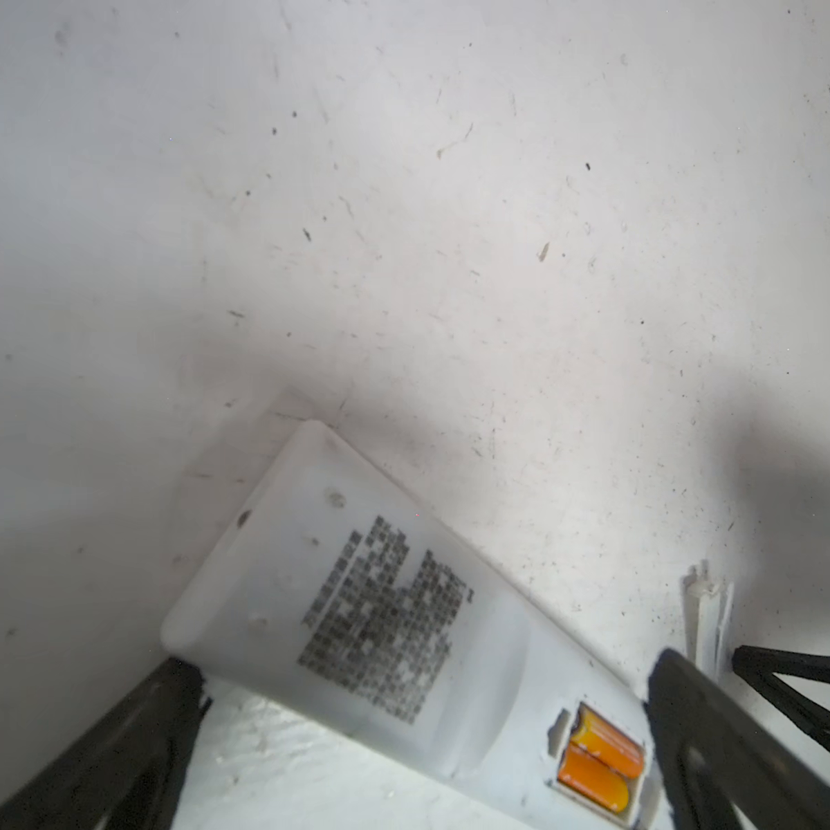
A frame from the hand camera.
1. Gripper pointing at the remote control at <371, 597> with under 0.95 inches of offset from its axis?
Yes.
2. Along the gripper's pointing direction, how far is the fingertip plane from the remote control at <371, 597>?
0.4 inches.
